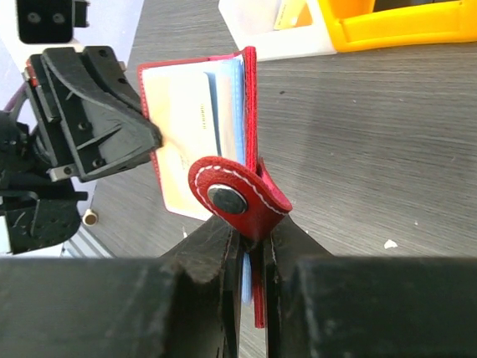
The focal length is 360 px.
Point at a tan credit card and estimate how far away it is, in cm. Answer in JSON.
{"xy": [178, 98], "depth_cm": 20.7}
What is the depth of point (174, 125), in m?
0.216
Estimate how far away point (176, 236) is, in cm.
49.1
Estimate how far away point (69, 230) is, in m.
0.366
